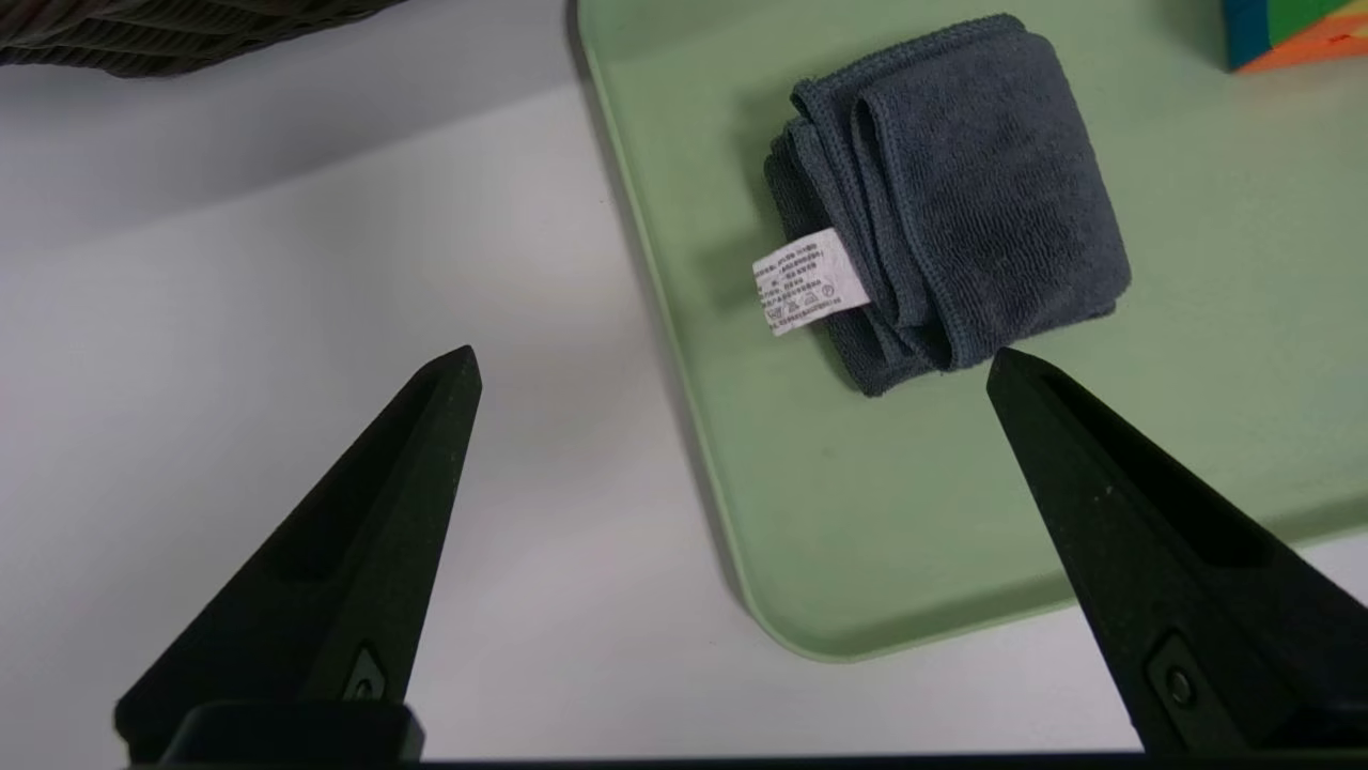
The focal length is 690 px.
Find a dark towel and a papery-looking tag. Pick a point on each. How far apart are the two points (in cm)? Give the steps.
Dark towel: pixel (962, 203), depth: about 20.4 cm
Papery-looking tag: pixel (809, 281), depth: about 21.3 cm
Gap across the image: about 4.9 cm
Depth gap = 21.3 - 20.4 = 0.9 cm
Distance = sqrt(gap across the image^2 + depth gap^2) = sqrt(4.9^2 + 0.9^2) = 5.0 cm
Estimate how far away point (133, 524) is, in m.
0.269
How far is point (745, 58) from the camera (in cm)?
24.4
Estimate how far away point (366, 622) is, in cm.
7.5
